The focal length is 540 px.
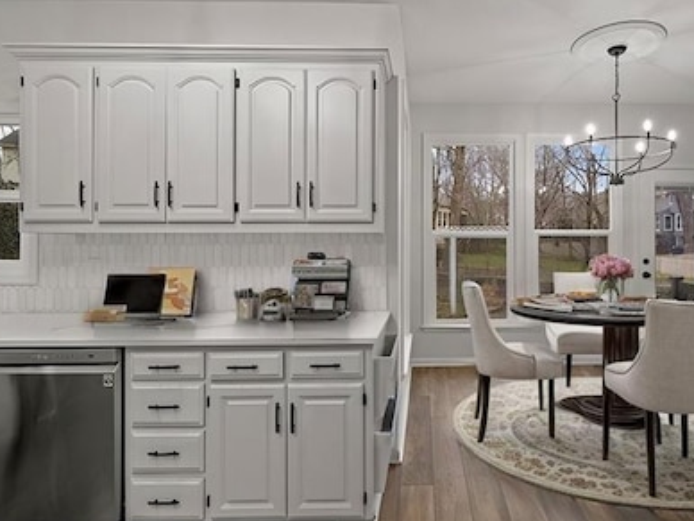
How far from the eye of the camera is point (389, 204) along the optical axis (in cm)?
326

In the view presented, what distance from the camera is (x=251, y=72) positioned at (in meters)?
3.00

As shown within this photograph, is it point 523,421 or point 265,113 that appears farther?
point 523,421

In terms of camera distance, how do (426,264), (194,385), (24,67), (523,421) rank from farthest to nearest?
(426,264) > (523,421) > (24,67) > (194,385)

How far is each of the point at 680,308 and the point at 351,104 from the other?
2.00 m

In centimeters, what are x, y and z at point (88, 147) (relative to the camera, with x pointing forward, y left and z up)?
(313, 135, 61)

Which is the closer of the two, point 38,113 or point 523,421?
point 38,113

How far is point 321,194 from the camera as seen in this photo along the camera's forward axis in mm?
2998

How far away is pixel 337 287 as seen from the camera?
309cm

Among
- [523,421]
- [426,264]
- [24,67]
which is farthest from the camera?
[426,264]

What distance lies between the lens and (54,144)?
10.4 ft

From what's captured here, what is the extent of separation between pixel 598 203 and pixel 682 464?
3.05 meters

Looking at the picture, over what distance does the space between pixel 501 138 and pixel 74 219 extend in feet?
12.6

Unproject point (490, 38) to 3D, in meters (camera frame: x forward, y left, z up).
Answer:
(3.59, -1.00, 1.54)

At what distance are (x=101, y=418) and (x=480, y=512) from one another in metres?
1.82

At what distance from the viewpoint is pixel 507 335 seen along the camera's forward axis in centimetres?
549

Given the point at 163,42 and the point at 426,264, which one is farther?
the point at 426,264

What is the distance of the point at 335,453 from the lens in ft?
8.44

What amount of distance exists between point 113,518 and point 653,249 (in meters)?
5.07

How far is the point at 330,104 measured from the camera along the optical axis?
2953mm

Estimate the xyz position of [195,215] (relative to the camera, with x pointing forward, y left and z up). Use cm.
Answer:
(308, 79, 25)

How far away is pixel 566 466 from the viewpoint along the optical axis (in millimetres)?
3006

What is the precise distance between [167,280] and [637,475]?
112 inches
